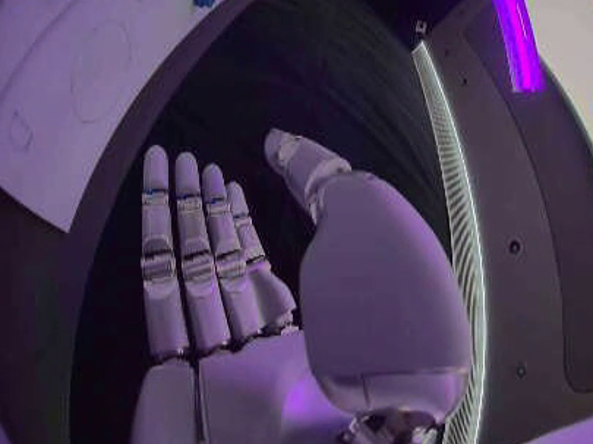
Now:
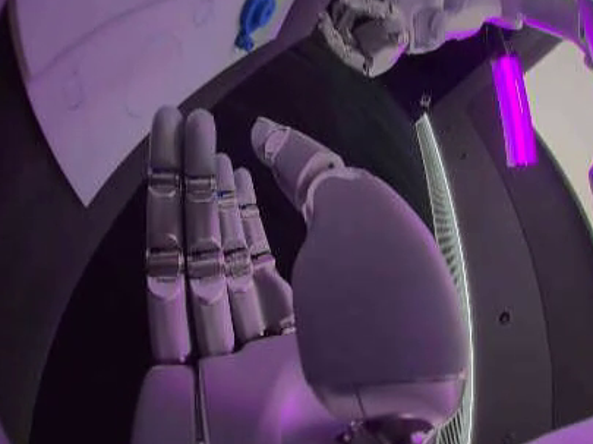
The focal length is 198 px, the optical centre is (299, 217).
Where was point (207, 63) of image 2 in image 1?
[165, 35]
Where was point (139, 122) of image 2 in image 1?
[102, 125]
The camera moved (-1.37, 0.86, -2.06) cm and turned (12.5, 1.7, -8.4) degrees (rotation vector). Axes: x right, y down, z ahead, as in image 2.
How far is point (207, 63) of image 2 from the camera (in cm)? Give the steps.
Match in image 1: (165, 35)
Lens distortion: too large to triangulate
Estimated depth ≈ 19.1 cm
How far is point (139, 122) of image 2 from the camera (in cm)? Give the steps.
Match in image 1: (102, 125)
Lens distortion: too large to triangulate
Estimated depth ≈ 13.9 cm
